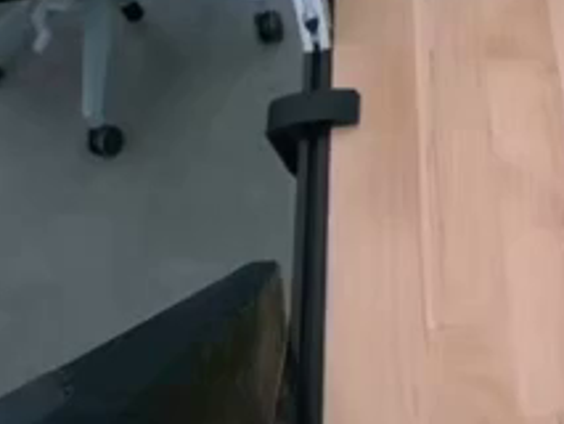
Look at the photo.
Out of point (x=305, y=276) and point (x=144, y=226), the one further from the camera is point (x=144, y=226).
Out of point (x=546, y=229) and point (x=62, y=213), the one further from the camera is point (x=62, y=213).
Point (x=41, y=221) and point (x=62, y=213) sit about 0.04 metres from each other.
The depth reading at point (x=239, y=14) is 1.92 metres.
